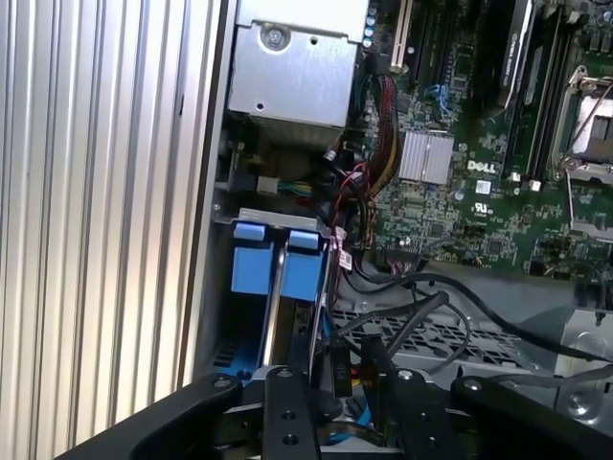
Estimate the camera's range to the motherboard at (450,225).

35.0 centimeters

Range to the spot at pixel (83,437)?

39.7 centimeters

How far away from the viewer does the spot at pixel (574,321) sit?

27.6 centimeters

farther from camera: the spot at pixel (341,43) than the spot at pixel (125,272)? Write 1 for yes and 0 for no.

0

depth of the spot at pixel (289,263)

21.4 centimeters

